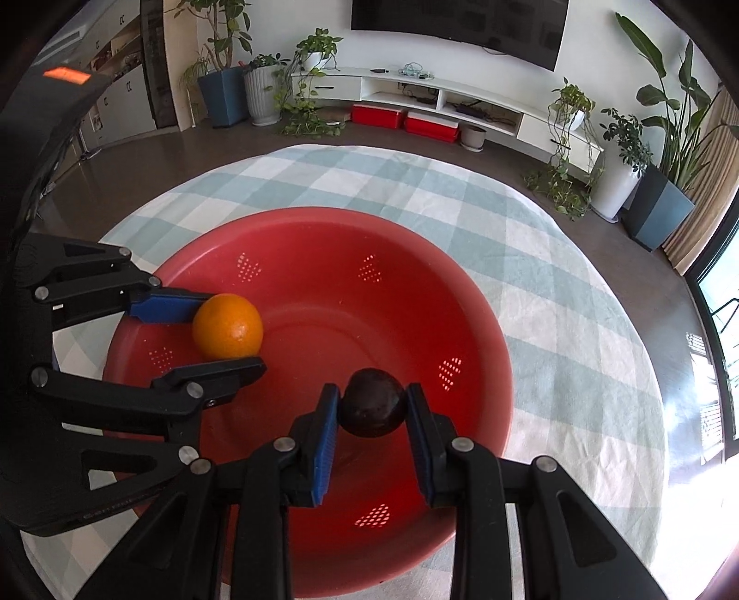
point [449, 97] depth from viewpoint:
1369 mm
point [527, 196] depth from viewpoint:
1248 mm
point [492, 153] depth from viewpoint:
1536 mm
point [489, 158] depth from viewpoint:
1474 mm
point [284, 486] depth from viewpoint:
65 mm
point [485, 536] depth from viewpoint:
44 mm
